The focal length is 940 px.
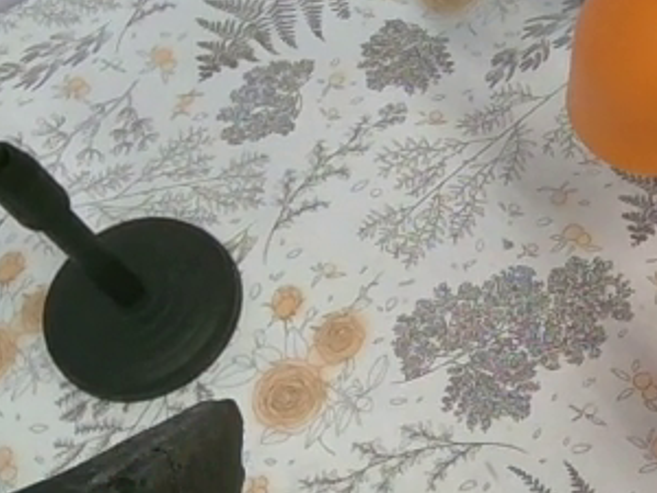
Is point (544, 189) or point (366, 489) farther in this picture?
point (544, 189)

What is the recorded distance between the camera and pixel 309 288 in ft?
1.779

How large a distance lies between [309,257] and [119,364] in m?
0.117

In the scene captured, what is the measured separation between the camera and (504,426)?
0.472 m

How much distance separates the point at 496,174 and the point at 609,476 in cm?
19.1

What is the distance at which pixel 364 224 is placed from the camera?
55.4 cm

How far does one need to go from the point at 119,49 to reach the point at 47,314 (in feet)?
0.661

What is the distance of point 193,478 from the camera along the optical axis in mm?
132

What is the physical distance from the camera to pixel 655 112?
38.4 centimetres

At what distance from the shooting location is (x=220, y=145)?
609 mm

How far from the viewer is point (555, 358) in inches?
19.02

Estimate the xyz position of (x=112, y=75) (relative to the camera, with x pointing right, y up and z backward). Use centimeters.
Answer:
(-13.4, 11.0, -66.0)

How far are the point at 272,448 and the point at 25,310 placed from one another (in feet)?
0.583

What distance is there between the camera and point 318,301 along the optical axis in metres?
0.537

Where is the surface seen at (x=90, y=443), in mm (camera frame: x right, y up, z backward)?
(-122, -105, -531)

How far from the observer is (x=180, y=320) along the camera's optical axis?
21.15 inches

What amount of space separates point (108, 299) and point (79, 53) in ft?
0.666

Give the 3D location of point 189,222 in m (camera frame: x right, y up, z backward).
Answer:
(-0.078, 0.013, -0.586)

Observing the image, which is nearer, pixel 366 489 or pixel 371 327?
pixel 366 489

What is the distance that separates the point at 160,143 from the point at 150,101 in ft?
0.117
